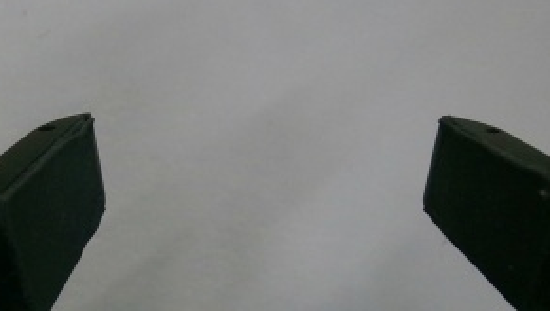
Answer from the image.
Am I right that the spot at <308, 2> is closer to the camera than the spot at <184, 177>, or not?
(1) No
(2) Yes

1

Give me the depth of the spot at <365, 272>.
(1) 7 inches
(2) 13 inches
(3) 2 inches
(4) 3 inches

1

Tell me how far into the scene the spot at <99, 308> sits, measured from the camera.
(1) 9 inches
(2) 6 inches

2

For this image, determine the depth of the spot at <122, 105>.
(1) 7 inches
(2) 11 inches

1

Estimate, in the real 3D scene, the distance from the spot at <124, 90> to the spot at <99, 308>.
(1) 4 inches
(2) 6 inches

1

